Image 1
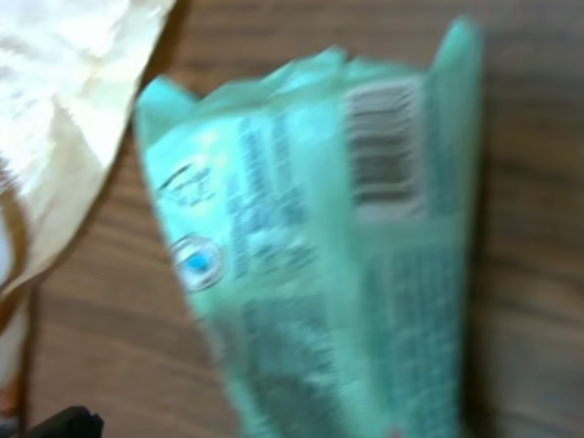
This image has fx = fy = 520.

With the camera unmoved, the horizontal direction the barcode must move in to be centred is left.
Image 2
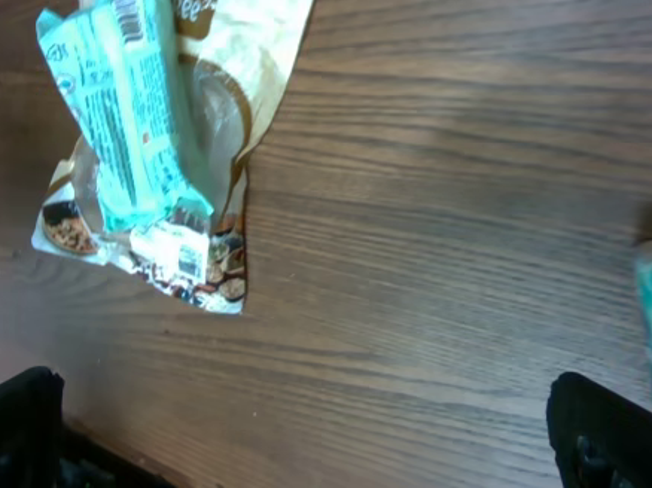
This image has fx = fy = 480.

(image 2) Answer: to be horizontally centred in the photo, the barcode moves right.
